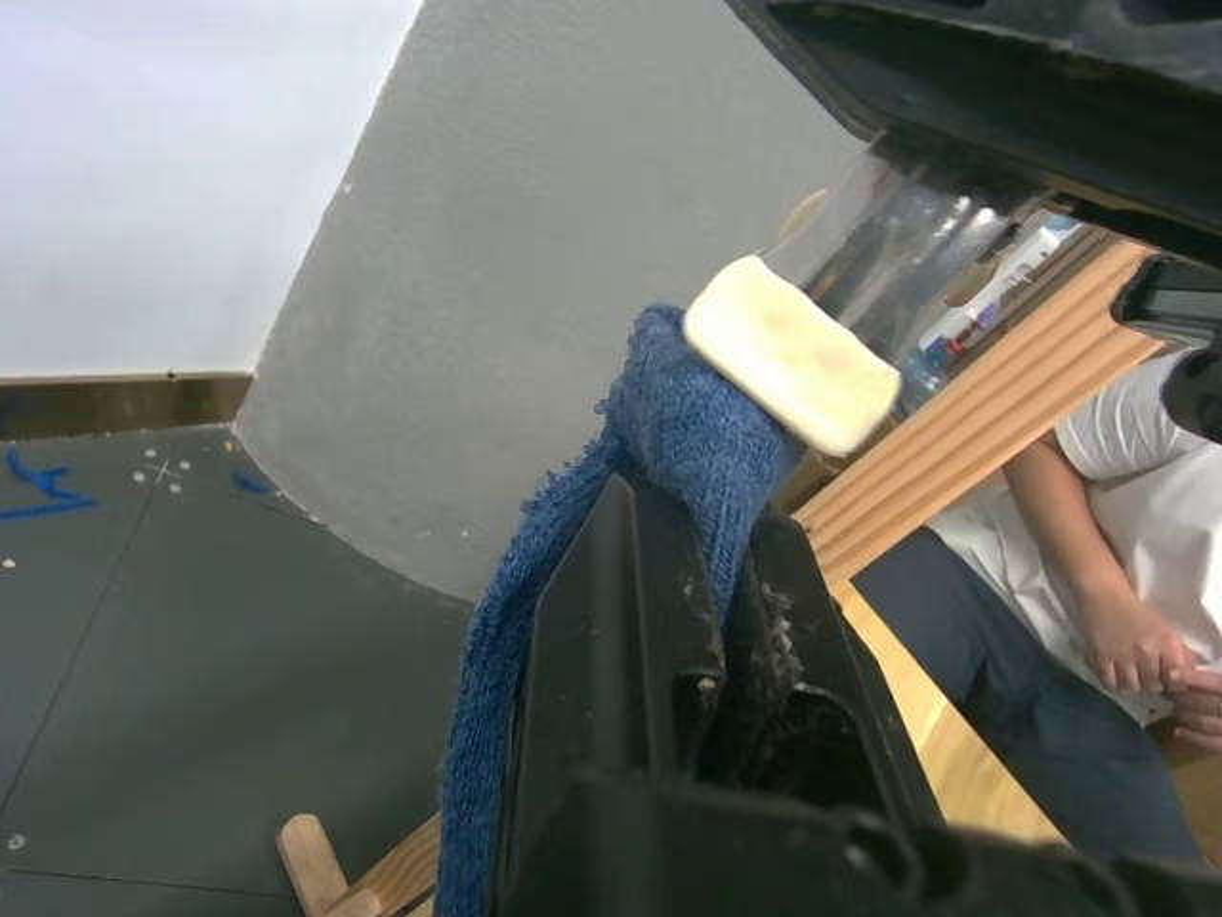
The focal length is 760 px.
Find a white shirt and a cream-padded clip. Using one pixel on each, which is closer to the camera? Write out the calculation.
White shirt: pixel (1152, 472), depth ≈ 85.8 cm
Cream-padded clip: pixel (804, 367), depth ≈ 7.3 cm
Depths: 7.3 < 85.8
Closer: cream-padded clip
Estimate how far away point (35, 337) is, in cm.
72.8
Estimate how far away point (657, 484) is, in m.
0.078
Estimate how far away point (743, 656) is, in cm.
6.7
